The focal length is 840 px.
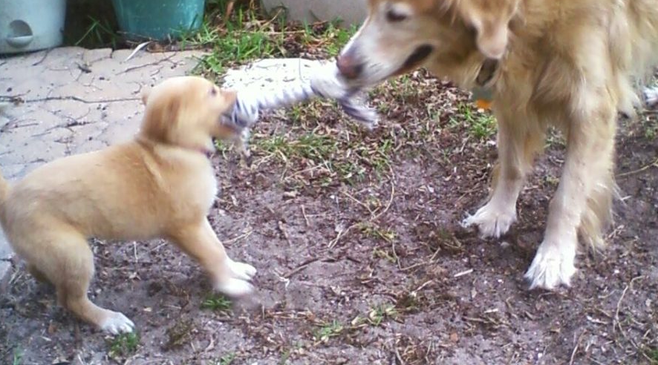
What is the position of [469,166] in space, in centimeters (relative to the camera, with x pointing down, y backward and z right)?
(-8, -401, 67)

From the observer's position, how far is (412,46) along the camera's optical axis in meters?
2.98

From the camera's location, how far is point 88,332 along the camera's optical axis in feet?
10.0

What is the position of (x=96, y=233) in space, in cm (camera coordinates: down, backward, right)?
(18, -290, -81)

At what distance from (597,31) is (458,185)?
110 cm

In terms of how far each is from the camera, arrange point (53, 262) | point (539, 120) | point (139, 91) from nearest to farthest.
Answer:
point (53, 262)
point (539, 120)
point (139, 91)

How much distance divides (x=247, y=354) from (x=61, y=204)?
83cm

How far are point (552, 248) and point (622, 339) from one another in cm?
44

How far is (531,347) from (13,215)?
186 centimetres

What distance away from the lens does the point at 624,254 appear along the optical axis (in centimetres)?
340

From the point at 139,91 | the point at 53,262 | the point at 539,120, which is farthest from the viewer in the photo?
the point at 139,91

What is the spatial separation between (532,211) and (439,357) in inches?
40.8

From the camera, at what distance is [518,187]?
362cm

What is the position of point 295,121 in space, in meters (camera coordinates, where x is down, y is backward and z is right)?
(-0.32, -4.32, -0.17)

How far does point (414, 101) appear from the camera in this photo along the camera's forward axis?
4.44 m

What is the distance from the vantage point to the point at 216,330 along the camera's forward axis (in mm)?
3083

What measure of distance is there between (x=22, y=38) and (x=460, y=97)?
2664 millimetres

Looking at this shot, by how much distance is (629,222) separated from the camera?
11.8 ft

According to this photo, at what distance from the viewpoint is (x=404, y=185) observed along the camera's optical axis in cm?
390

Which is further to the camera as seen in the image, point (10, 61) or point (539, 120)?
point (10, 61)

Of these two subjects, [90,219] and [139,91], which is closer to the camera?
[90,219]

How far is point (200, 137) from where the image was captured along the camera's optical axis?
2938 millimetres

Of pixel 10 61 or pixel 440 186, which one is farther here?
pixel 10 61
